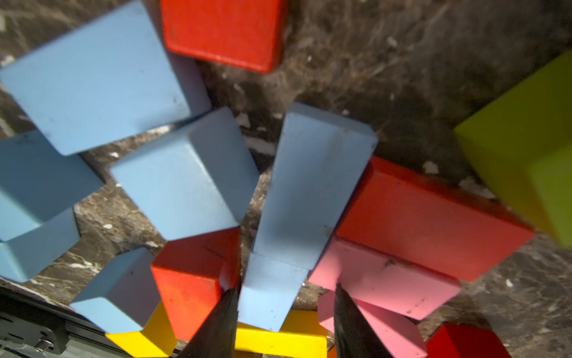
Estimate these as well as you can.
Is the blue block seen at (272, 294) on the gripper's line, within 2.1 centimeters? Yes or no?
=> yes
Distance and direction, both horizontal and vertical, from the gripper's aim to the red slab seen at (427, 217)? No need to be exact.
=> 5 centimeters right, then 5 centimeters up
Is it a move to the right to line the TCP up with the pink block seen at (383, 279)? Yes or no?
=> yes
To get the tool pointing straight at the long blue bar seen at (309, 186), which way do I go and by how much? No need to be exact.
=> 1 centimeter right, then 6 centimeters up
Compute the depth of the pink block seen at (383, 279) in camera coordinates. No need to be exact.
=> 9 centimeters
How far is the red slab seen at (427, 217) from me, looking through this camera? No need to be exact.
=> 7 centimeters
